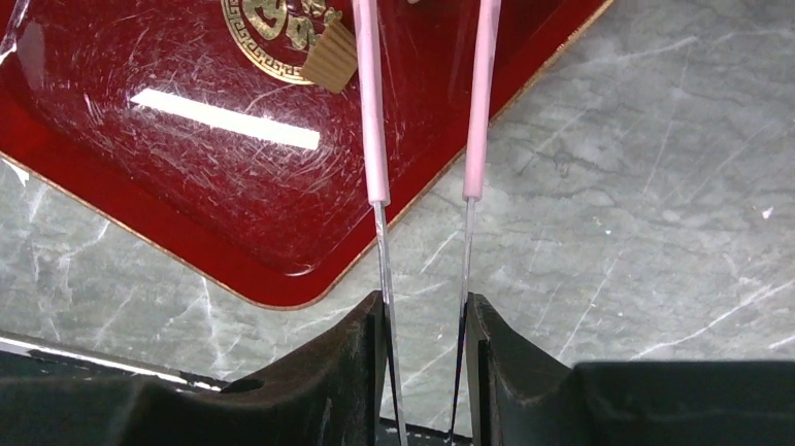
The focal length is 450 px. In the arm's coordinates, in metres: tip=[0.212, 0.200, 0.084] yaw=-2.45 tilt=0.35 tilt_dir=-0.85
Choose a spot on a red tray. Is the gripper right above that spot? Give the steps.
Red tray: pixel (168, 118)
Spot straight below the gripper: (436, 204)
Offset right in the picture ≈ -0.113 m
Offset up in the picture ≈ 0.043 m
Picture right, in the arm's axes = (cos(yaw), sin(yaw)) = (cos(-2.45), sin(-2.45)) = (-0.770, -0.638)
Picture up, in the arm's axes = (-sin(yaw), cos(yaw)) = (0.638, -0.770)
Move = offset right × picture right + offset up × picture up = -0.113 × (-0.770, -0.638) + 0.043 × (0.638, -0.770) = (0.114, 0.039) m
New position = tip + move = (0.212, 0.200) + (0.114, 0.039) = (0.326, 0.239) m
Distance to move = √(0.114² + 0.039²) = 0.120 m
Lined up (within 0.02 m)? 0.120 ≥ 0.02, so no
